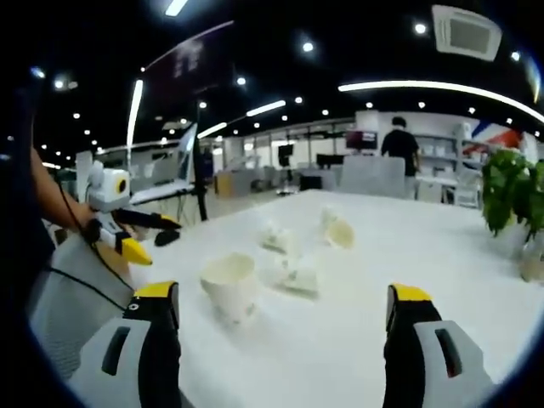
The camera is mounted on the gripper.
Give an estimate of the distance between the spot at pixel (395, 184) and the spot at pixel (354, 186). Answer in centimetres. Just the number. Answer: 29.0
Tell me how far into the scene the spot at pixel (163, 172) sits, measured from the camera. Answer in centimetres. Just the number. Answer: 538.1
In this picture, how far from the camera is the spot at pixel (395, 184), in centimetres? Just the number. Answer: 96.8
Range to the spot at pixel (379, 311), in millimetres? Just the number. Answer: 211
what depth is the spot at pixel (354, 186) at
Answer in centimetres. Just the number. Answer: 116.0
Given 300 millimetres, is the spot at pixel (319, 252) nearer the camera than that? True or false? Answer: False
